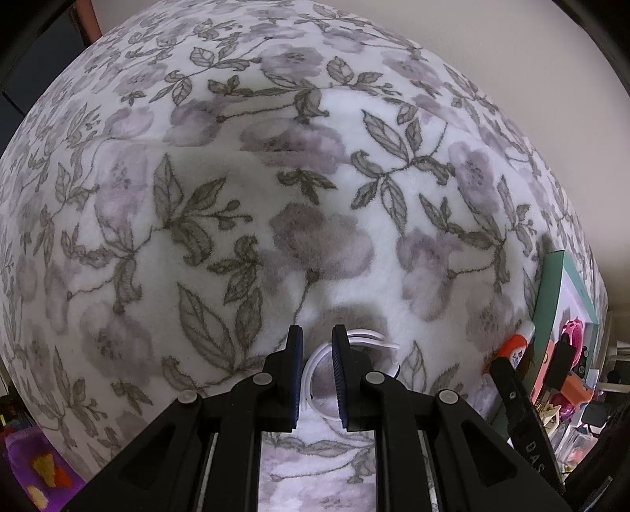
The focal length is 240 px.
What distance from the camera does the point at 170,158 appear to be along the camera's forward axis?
5.35 inches

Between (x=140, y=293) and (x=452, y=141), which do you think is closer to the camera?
(x=140, y=293)

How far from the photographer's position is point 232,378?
0.426ft

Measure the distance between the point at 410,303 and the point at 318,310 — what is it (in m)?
0.061

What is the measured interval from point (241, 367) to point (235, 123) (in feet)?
0.549

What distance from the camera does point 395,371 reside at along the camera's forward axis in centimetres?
14.3

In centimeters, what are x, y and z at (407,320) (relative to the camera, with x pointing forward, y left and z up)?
(14.9, -6.2, -3.3)

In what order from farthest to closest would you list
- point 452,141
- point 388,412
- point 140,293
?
point 452,141 > point 140,293 > point 388,412

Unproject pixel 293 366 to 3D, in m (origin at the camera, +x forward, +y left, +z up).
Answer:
(0.087, 0.008, -0.037)

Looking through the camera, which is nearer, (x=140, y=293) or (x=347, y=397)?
(x=347, y=397)

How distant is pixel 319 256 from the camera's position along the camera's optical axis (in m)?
0.146

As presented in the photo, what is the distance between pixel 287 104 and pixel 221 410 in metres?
0.198

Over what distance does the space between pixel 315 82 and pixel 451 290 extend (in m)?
0.202

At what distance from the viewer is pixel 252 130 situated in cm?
15.0

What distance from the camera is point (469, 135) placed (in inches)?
6.64

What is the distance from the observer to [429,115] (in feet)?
0.536

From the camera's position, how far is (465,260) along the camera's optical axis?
16.1cm
